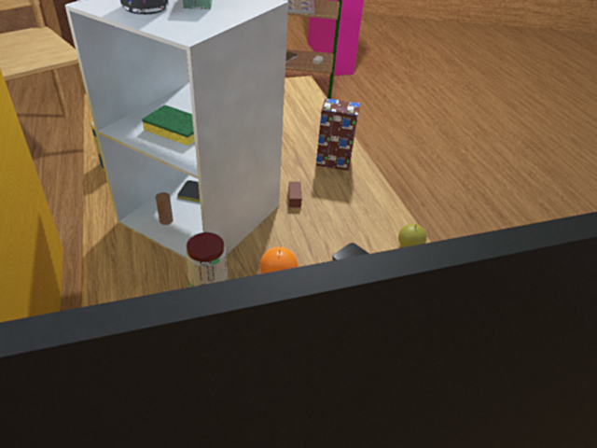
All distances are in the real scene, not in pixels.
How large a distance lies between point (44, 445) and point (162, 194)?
2.749 feet

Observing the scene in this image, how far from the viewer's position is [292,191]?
3.890 feet

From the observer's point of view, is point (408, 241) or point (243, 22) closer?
point (243, 22)

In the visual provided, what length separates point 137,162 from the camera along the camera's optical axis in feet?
3.54

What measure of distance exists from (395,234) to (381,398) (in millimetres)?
798

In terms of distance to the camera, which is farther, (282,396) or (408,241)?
(408,241)

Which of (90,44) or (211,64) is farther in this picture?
(90,44)

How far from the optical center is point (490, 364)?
379 mm

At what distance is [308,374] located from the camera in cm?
30.7

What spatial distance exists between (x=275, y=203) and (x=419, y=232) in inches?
13.16

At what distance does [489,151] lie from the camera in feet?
8.53

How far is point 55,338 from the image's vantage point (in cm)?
22.6

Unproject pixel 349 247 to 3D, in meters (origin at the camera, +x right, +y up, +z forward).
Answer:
(0.110, -0.052, 1.082)

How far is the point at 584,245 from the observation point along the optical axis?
306 millimetres

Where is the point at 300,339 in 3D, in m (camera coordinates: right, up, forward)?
(0.001, -0.064, 0.279)

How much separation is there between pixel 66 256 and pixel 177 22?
4.456ft

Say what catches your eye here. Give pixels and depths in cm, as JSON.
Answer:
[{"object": "box", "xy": [337, 133], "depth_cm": 124.6}, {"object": "jar", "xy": [206, 259], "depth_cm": 87.9}, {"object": "cylinder", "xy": [164, 208], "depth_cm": 107.2}, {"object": "sponge", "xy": [171, 124], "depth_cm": 93.7}]

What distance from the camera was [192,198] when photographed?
3.822 feet
